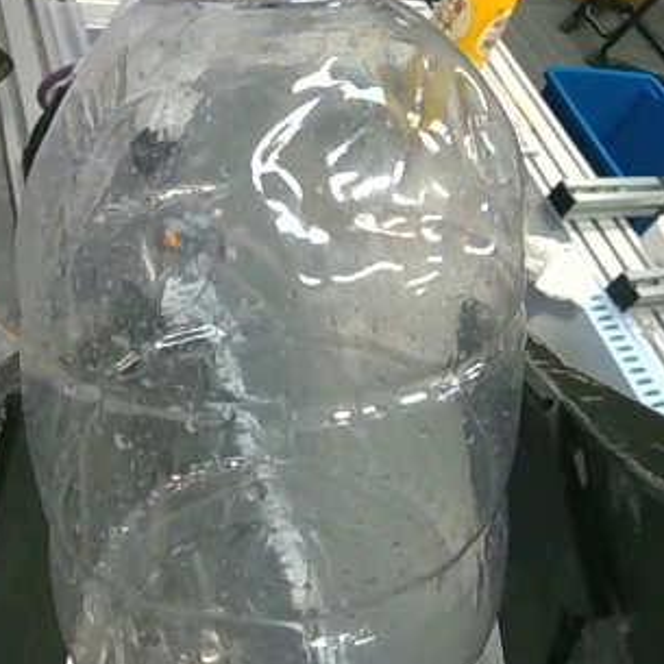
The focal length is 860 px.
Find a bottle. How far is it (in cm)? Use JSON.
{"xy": [273, 210], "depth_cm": 7.8}
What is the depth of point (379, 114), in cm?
8.3
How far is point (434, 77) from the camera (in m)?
0.090
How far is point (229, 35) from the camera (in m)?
0.083
